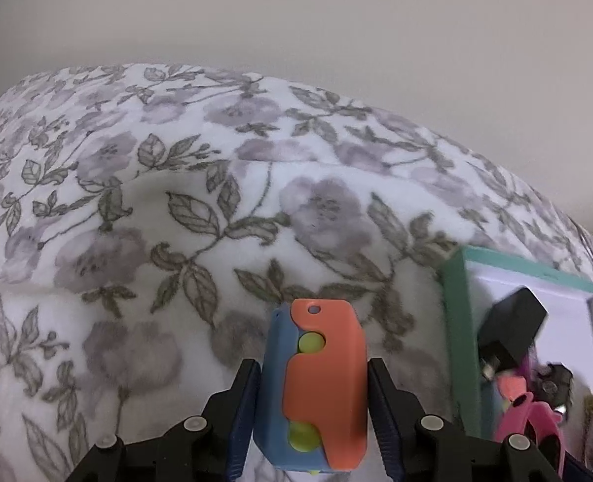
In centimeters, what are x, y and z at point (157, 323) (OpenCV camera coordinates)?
(-8.2, 4.5, 15.8)

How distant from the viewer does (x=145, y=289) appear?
0.169 m

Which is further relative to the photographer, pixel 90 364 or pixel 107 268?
pixel 107 268

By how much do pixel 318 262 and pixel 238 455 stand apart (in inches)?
5.39

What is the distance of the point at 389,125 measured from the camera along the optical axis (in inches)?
11.89

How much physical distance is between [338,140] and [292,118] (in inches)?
2.08

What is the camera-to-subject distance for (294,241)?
0.202m

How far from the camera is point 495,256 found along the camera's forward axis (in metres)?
0.188

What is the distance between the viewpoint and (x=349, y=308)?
11.9cm

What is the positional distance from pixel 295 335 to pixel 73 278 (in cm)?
16.2

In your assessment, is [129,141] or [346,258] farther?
[129,141]

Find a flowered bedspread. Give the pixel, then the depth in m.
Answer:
(123, 227), 0.192 m

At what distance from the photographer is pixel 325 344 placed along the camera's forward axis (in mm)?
108

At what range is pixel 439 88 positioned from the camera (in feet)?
0.935

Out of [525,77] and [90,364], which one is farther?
[525,77]

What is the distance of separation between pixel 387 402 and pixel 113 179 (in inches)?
9.78

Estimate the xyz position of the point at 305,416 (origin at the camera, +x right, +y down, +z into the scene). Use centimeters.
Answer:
(0.3, 5.9, 9.0)

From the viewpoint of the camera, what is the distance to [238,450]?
7.0cm
